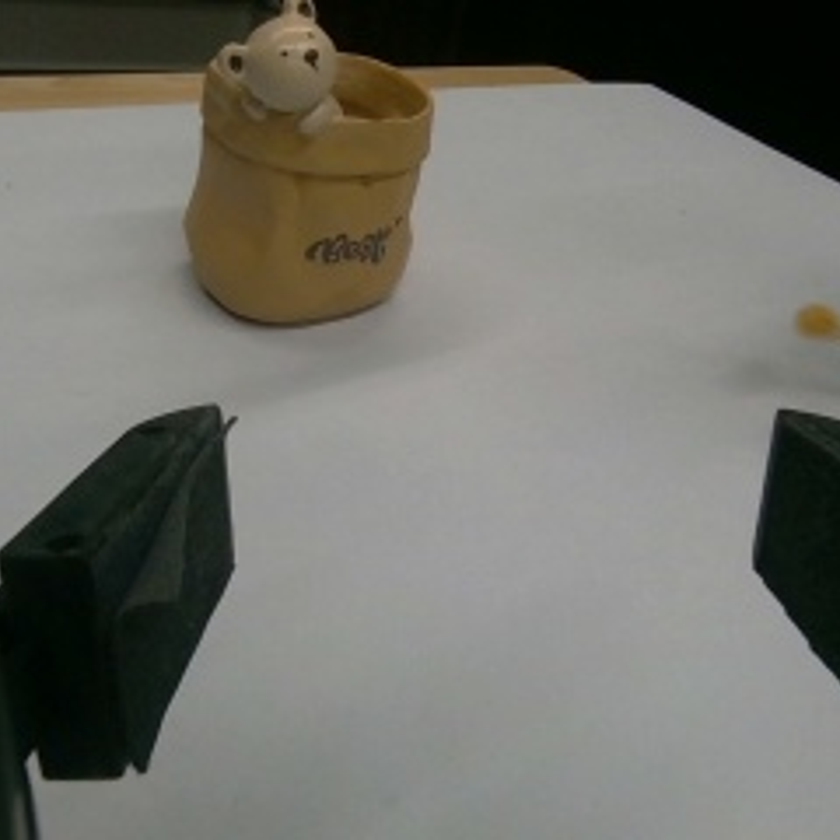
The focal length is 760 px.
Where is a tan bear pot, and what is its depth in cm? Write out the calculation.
Location: (299, 225)
Edges: (202, 174), (410, 201)
Span in the image = √((410 - 202)² + (201 - 174)²) = 210 px
True span ≈ 7.2 cm
Distance = focal length · true span / span in the image = 760 · 7.2 / 210 = 26.1 cm
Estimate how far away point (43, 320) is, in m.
0.255
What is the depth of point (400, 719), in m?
0.174
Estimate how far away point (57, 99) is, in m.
0.429
